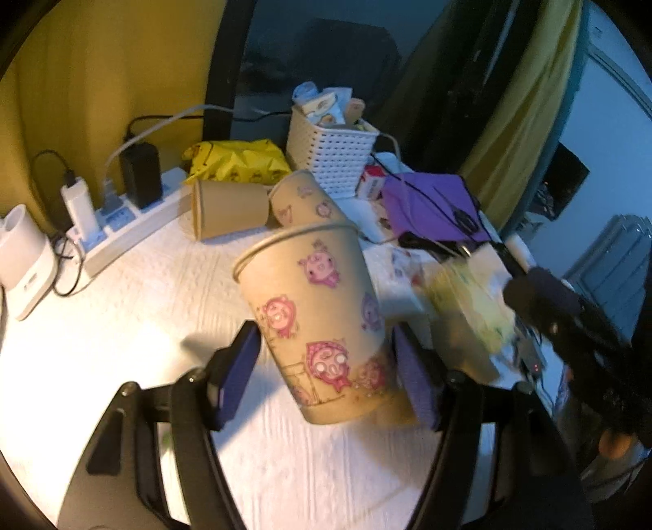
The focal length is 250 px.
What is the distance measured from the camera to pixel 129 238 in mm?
219

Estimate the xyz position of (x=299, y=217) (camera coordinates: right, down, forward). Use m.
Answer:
(-0.026, -0.050, 0.259)

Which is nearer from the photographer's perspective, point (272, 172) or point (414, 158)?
point (272, 172)

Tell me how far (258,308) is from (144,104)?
25.8cm

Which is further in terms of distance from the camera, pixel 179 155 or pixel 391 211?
pixel 391 211

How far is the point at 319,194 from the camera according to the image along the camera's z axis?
0.266 metres

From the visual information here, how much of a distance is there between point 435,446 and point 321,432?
116mm

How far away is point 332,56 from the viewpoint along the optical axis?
36.6 centimetres

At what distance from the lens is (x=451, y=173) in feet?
2.890

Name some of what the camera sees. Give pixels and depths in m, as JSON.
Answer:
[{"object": "white perforated basket", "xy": [330, 151], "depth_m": 0.301}, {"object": "yellow bag", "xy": [241, 161], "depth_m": 0.272}]

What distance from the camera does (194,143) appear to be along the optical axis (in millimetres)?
278

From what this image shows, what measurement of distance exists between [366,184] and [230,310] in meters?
0.272

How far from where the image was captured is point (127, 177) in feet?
0.671

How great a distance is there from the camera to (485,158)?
2.470 feet

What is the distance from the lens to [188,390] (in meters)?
0.064

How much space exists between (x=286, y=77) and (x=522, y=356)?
549 mm

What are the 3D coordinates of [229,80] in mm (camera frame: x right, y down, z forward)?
(-132, -256, 261)

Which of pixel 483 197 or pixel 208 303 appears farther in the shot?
pixel 483 197
